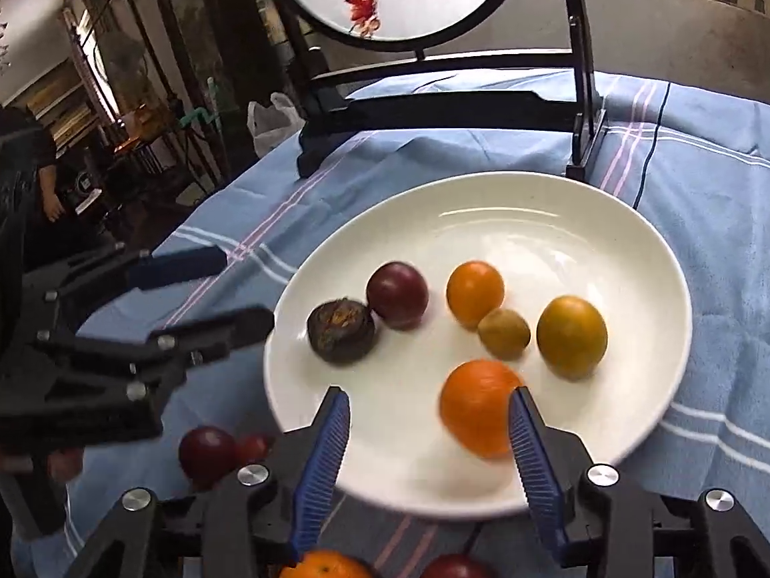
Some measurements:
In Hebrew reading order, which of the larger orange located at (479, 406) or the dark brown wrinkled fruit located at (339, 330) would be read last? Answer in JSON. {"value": "the dark brown wrinkled fruit"}
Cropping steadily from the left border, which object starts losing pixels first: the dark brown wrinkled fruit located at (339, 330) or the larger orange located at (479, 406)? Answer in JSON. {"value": "the dark brown wrinkled fruit"}
